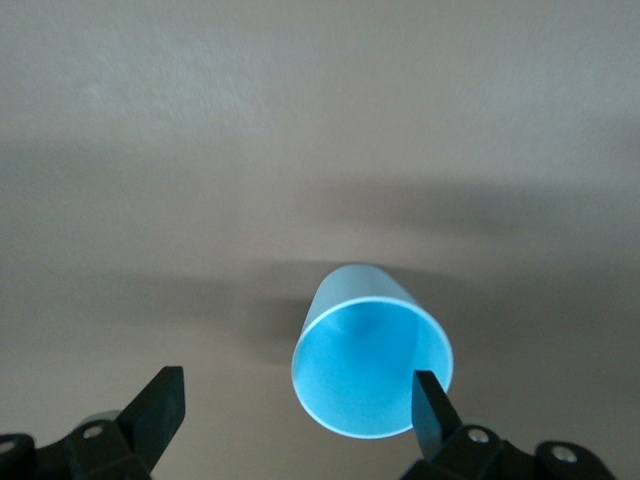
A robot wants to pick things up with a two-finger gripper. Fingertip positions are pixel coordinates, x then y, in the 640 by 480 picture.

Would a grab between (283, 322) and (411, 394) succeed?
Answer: Yes

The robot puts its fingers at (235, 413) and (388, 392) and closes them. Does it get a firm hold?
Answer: No

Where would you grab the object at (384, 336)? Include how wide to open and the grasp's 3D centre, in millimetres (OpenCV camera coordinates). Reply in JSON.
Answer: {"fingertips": [[285, 358], [447, 328]], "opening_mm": 90, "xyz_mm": [23, 54, 212]}

